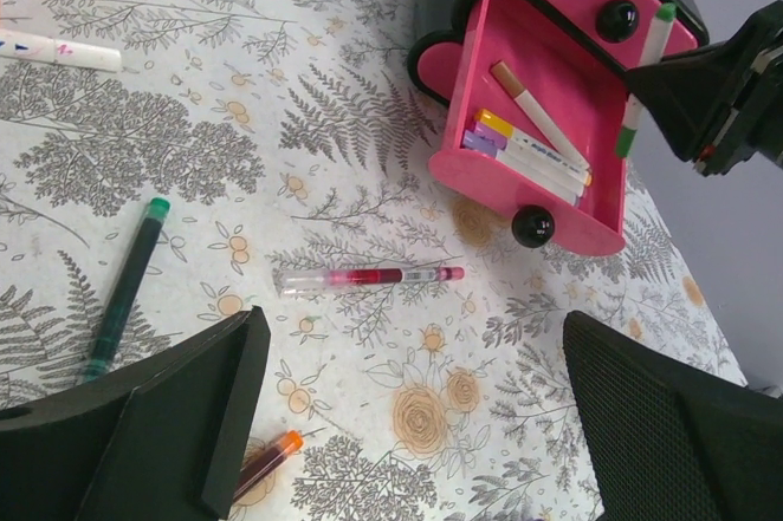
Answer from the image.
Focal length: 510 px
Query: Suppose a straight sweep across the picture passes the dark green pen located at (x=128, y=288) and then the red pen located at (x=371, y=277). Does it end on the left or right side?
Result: right
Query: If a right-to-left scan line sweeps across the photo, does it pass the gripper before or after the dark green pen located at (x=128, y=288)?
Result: before
